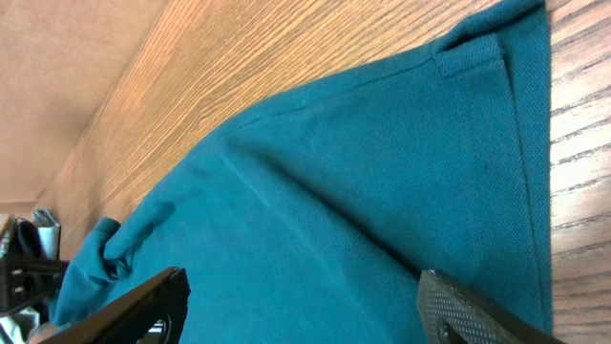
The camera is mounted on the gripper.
- Give the 3D distance separating the point at (210, 146) and the point at (566, 302). Roughly is fine.
- ~0.23 m
- Could you estimate how far the point at (566, 302) is from the camera? Roughly is fine.
- ~0.12 m
- How far away from the viewer does the point at (277, 48) sit? Roughly is fine.
- ~0.23 m
- So how far is the point at (274, 225) from the point at (393, 259)? Roughly is fine.
- ~0.09 m
- the depth at the point at (393, 259)? Roughly is fine.
- ~0.16 m
- depth check: the point at (210, 146) vs the point at (127, 279), which is farther
- the point at (127, 279)
